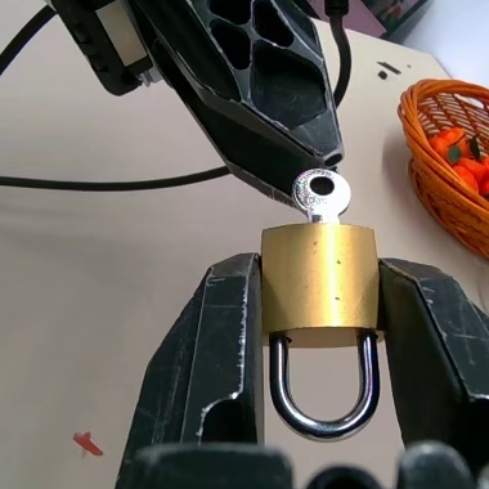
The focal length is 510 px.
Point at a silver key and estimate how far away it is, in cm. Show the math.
Location: (321, 191)
Endpoints: (292, 194), (350, 197)
Span in pixels = sqrt((350 - 292)^2 + (197 - 194)^2) = 58 px
Real span ≈ 1.2 cm
Distance from the camera = focal length * real span / span in pixels = 510 * 1.2 / 58 = 10.6 cm
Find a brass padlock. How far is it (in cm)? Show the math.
Location: (321, 268)
Endpoints: (320, 170), (320, 439)
Span in pixels = 439 - 170 = 269 px
Real span ≈ 5.1 cm
Distance from the camera = focal length * real span / span in pixels = 510 * 5.1 / 269 = 9.7 cm
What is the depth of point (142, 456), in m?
0.060
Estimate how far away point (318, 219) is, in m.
0.104
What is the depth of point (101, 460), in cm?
24.0
